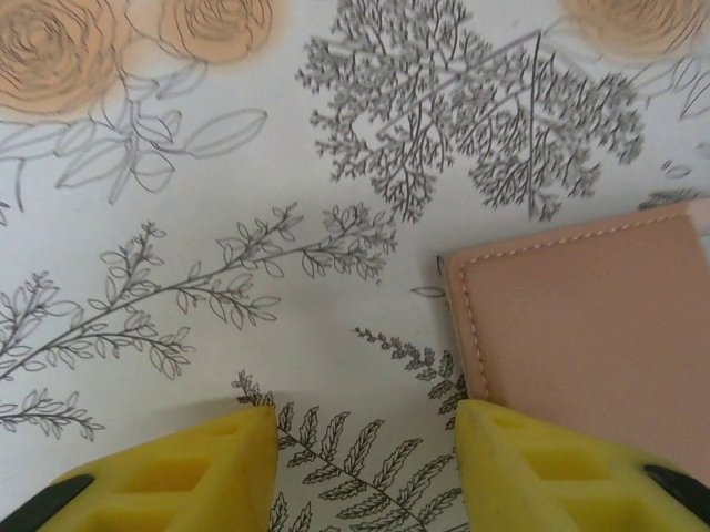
Prompt: Is the card holder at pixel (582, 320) within a radius of 3 inches around the gripper fingertips? (yes/no)
Response: yes

